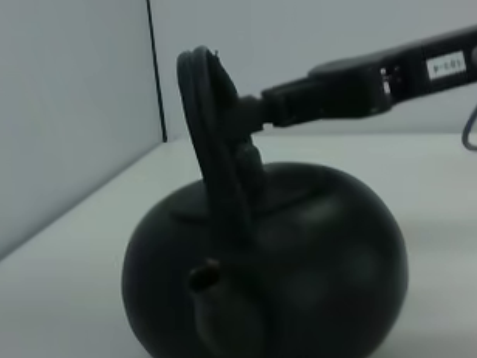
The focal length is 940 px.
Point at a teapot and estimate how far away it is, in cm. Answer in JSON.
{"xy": [264, 285], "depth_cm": 40.1}
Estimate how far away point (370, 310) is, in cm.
41.1
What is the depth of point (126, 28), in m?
0.85
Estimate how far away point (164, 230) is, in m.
0.44
